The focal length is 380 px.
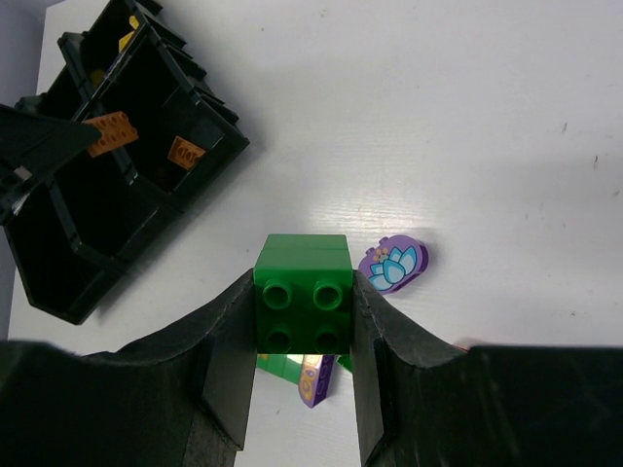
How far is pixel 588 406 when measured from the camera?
3.0 cm

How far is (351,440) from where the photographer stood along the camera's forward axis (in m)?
0.369

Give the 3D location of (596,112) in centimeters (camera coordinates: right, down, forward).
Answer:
(22.3, -9.6, 30.3)

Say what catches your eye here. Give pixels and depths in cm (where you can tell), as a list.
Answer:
- green square brick (304, 313): 12.6 cm
- tray (68, 253)

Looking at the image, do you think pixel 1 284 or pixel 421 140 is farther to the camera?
pixel 1 284

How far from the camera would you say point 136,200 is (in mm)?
534

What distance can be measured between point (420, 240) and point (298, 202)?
139 mm

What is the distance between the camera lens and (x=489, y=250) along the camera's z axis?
330 mm

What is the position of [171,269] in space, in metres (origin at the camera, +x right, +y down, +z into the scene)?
(-0.191, 0.049, 0.495)

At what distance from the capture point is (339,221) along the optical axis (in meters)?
0.395

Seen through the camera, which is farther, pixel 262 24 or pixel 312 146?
pixel 262 24

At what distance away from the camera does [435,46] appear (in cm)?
36.6

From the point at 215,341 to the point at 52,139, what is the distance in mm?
322

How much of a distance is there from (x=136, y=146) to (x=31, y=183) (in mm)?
186

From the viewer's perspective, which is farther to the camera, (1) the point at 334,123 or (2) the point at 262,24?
(2) the point at 262,24

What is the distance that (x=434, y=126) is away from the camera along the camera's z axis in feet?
1.182

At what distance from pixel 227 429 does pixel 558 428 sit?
7.9 centimetres

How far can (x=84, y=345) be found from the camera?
22.09 inches
